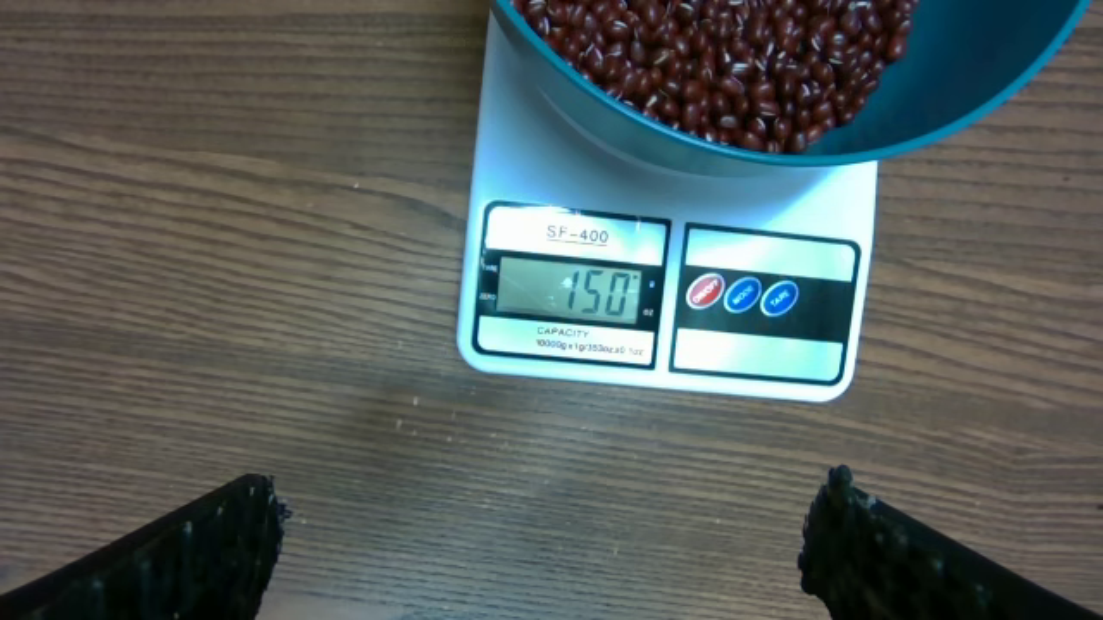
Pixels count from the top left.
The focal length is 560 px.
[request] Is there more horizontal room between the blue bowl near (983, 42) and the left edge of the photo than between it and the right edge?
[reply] Yes
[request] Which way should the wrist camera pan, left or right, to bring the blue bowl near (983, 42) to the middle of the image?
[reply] Right
